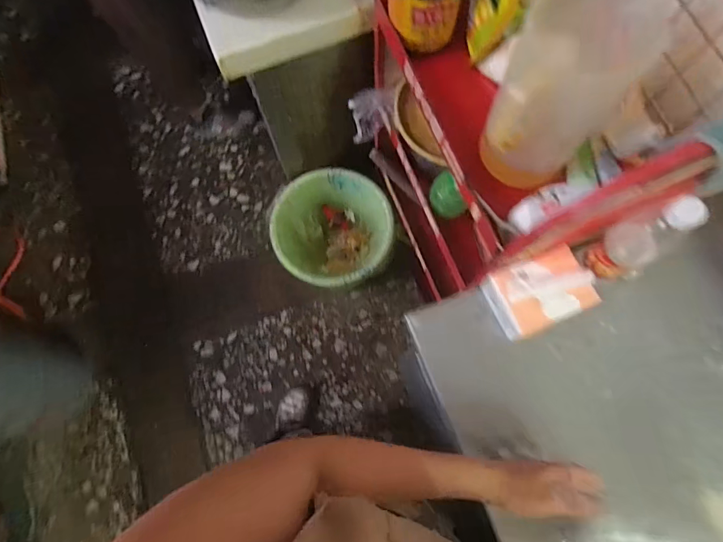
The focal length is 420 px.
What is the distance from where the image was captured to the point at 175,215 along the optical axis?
149.4cm

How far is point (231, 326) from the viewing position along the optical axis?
1425 mm

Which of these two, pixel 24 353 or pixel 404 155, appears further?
pixel 24 353

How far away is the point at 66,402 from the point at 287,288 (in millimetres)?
761

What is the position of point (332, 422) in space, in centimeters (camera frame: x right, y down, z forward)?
(-9.0, 47.2, 130.2)

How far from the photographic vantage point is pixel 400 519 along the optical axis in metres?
0.32

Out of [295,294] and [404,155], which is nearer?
[404,155]

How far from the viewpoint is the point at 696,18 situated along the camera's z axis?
1.710 feet

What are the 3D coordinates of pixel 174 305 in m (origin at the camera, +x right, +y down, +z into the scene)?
(-0.643, 0.119, 1.437)

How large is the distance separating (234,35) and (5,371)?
1.18 m

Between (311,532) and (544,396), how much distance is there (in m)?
0.44

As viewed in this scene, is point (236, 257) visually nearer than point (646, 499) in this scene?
No

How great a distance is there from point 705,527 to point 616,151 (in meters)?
0.53

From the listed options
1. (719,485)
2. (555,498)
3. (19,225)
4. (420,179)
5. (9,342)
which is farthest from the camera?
(19,225)

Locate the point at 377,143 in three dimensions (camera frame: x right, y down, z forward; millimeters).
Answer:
(41, -335, 1099)

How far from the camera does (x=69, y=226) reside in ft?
4.93

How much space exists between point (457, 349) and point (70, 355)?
131.6 cm

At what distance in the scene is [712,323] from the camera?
61.5 centimetres

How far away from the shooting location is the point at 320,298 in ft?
4.58

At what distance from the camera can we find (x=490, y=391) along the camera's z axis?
23.56 inches

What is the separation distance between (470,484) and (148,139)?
161.4cm

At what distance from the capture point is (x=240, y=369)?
53.29 inches

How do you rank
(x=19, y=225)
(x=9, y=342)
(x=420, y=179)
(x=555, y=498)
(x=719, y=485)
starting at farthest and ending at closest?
(x=19, y=225) > (x=9, y=342) > (x=420, y=179) > (x=719, y=485) > (x=555, y=498)
